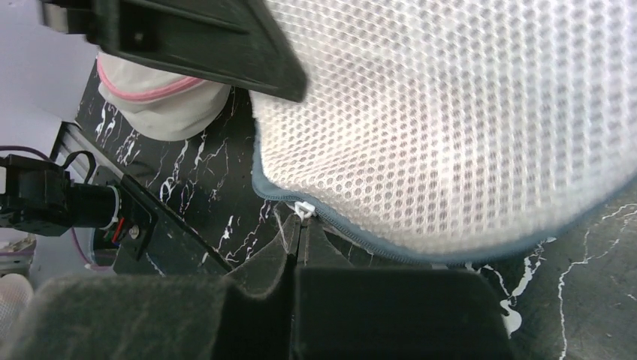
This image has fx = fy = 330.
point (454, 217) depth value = 112 mm
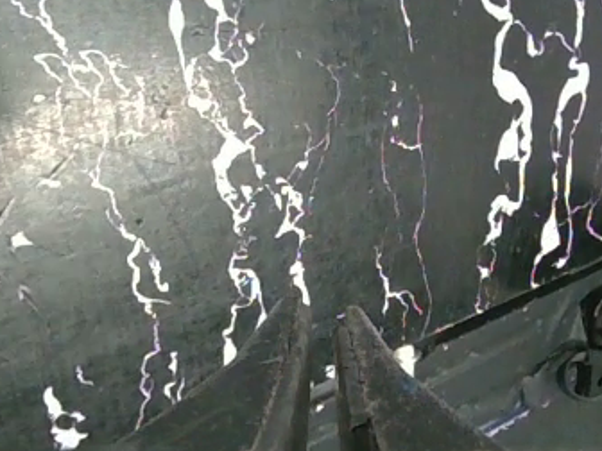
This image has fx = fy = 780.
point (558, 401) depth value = 427 mm
